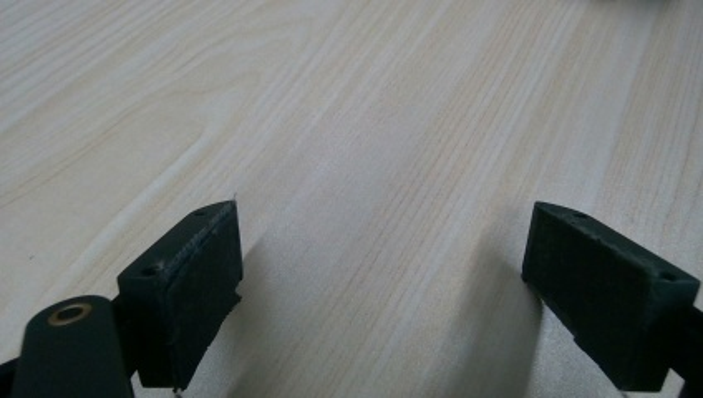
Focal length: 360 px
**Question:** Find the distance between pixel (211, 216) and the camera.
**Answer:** About 8.0 cm

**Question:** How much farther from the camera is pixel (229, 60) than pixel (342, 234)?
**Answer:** About 3.5 cm

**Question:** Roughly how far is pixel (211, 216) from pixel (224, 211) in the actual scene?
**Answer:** About 0.3 cm

